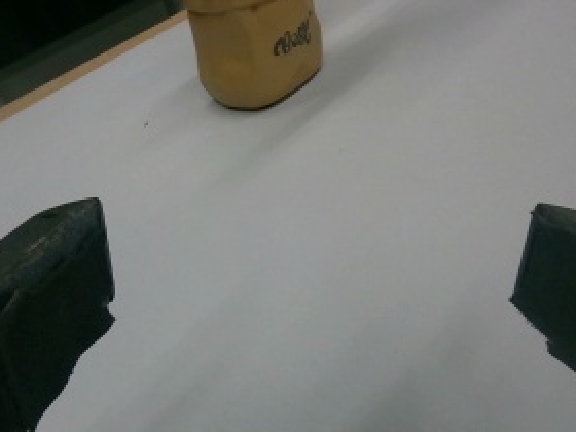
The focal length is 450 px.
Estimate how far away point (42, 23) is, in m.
1.508
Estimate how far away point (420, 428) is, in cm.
12.9
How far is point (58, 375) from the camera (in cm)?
7.8
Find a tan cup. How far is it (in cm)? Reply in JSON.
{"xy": [256, 27], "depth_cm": 24.8}
